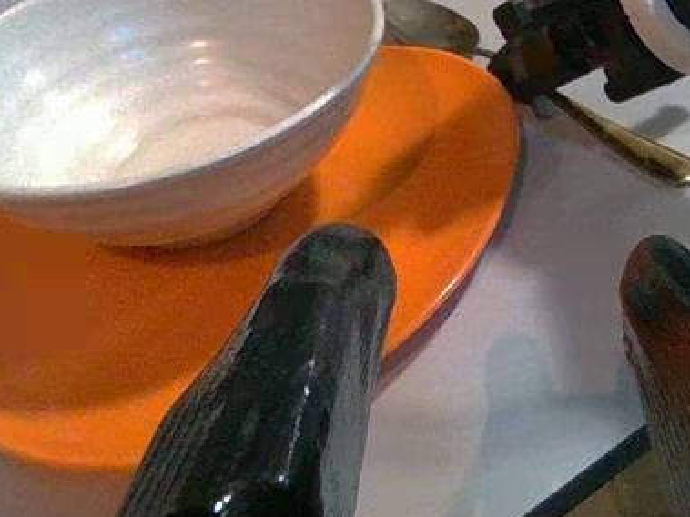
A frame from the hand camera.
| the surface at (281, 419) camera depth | 2.5 inches |
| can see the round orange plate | Yes |
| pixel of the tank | No tank in this image |
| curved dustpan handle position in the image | No curved dustpan handle in view |
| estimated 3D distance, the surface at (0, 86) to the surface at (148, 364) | 4.5 inches |
